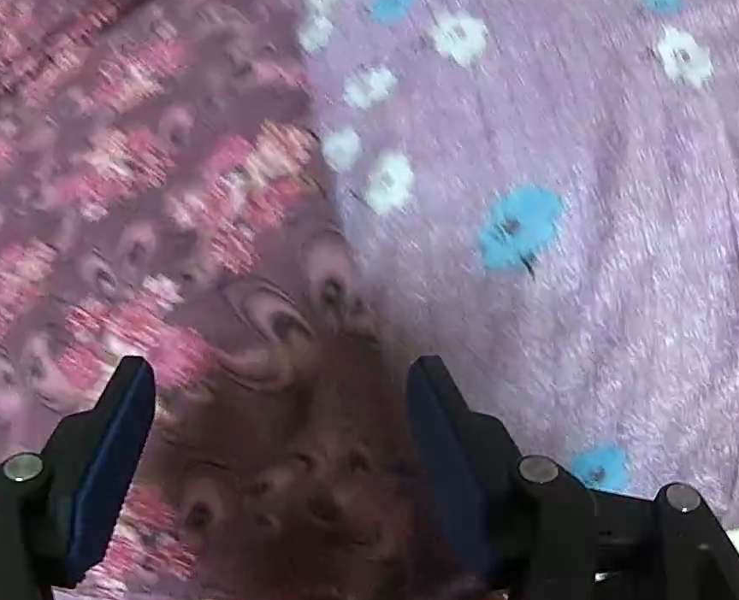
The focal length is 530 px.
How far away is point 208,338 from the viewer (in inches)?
7.37

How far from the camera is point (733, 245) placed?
0.453 feet

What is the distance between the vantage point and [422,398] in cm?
10.9

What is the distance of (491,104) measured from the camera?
0.18 meters

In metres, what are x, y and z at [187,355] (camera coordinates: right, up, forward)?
(-0.067, -0.022, 0.188)

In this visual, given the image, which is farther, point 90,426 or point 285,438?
point 285,438

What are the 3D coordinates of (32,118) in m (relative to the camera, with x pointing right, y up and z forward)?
(-0.211, 0.112, 0.270)

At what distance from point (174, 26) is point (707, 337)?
0.939 ft

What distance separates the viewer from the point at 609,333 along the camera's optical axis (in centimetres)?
14.9

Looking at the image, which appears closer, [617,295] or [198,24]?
[617,295]

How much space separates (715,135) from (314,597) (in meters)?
0.20

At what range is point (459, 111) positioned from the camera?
182mm

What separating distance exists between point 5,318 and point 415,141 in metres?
0.21

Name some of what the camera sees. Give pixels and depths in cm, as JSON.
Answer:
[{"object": "sheet", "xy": [627, 97], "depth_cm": 15.8}]

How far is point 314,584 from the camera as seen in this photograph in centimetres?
15.4

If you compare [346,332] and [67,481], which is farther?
[346,332]

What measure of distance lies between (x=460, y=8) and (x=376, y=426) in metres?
0.17

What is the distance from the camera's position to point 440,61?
0.19m
